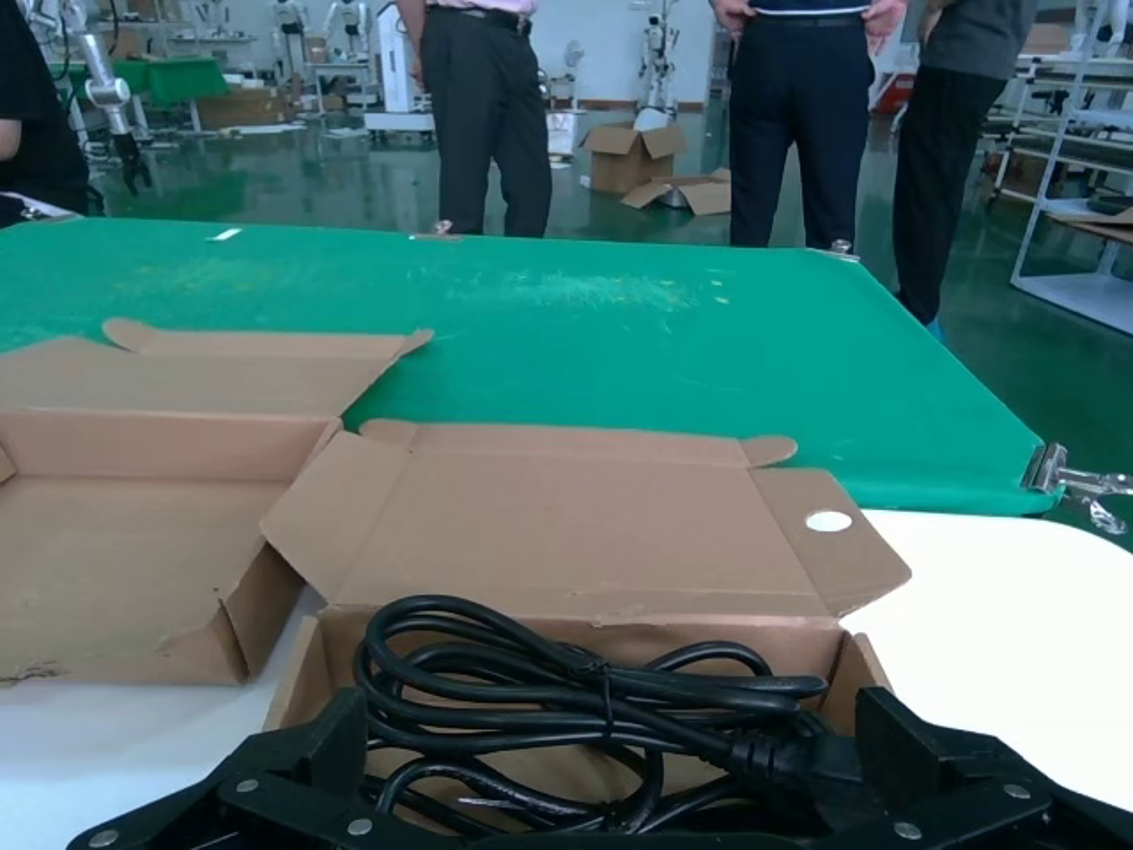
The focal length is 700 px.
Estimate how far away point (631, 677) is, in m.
0.263
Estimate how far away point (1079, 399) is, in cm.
190.0
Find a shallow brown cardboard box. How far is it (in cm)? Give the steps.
Pixel: (631, 544)
Edges: (303, 574), (905, 578)
Apparent span = √((905 − 303)² + (578 − 574)²) = 602 px
Actual span ≈ 29.0 cm
Distance from the camera = focal length × actual span ÷ apparent span = 700 × 29.0 ÷ 602 = 33.7 cm
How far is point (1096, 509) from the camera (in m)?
0.472
